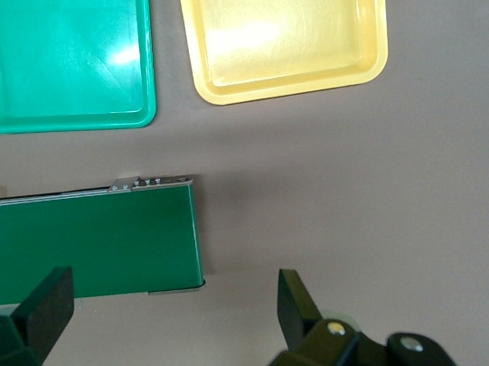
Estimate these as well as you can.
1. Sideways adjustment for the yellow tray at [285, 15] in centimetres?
I'd say 13 cm to the right.
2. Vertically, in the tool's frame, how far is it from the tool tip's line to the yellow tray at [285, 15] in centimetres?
The yellow tray at [285, 15] is 21 cm up.
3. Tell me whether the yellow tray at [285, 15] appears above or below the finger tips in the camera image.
In the camera image, the yellow tray at [285, 15] is above the finger tips.
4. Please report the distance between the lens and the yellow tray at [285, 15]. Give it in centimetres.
The depth is 49 cm.
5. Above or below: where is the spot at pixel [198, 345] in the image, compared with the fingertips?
In the image, the spot at pixel [198, 345] is below the fingertips.
